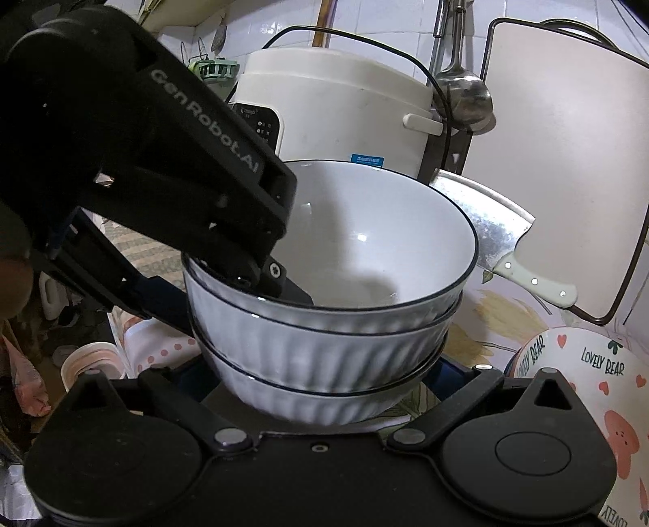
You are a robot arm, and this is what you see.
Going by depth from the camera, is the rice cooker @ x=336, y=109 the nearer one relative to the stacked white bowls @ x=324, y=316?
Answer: Nope
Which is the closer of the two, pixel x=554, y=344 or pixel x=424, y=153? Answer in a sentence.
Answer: Looking at pixel x=554, y=344 and pixel x=424, y=153, what sits nearer the lens is pixel x=554, y=344.
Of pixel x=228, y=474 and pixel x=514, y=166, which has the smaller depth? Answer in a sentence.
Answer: The nearer to the camera, of pixel x=228, y=474 and pixel x=514, y=166, is pixel x=228, y=474.
